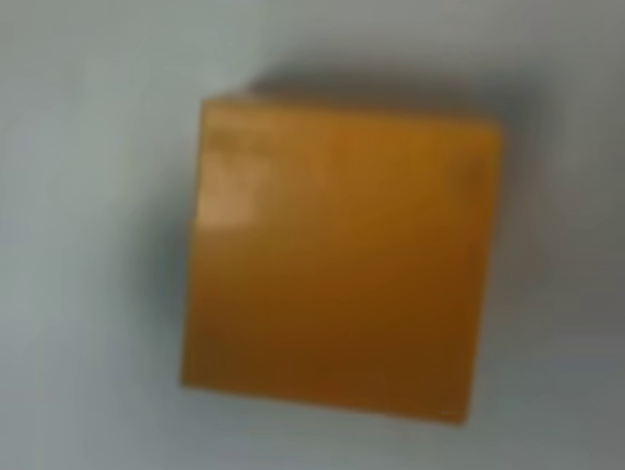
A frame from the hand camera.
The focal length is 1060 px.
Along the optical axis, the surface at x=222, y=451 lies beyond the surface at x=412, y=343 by 42 millimeters.
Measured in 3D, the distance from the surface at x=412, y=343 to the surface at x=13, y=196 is 77 millimeters.
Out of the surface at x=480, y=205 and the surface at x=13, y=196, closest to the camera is the surface at x=480, y=205.
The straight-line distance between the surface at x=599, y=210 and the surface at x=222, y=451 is 73 millimeters.
